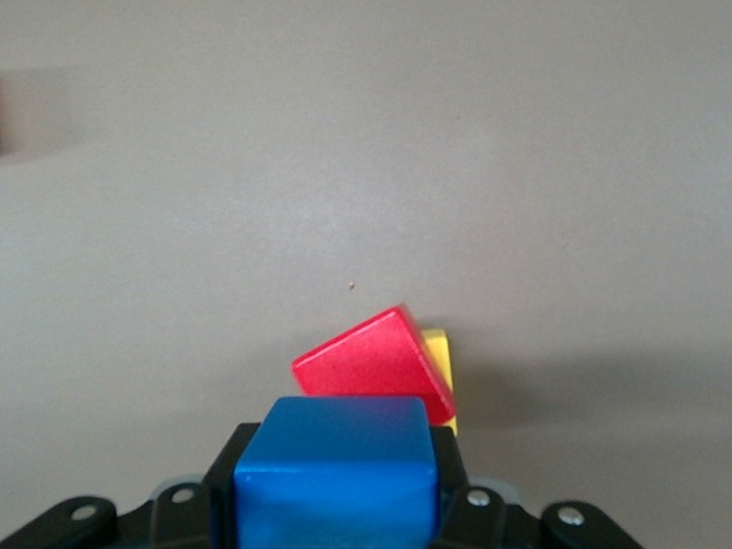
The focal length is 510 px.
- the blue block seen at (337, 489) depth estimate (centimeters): 12.0
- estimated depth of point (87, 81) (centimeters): 32.2
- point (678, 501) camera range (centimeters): 27.3
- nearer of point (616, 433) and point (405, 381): point (405, 381)
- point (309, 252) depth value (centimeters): 30.2
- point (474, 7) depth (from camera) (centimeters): 29.3
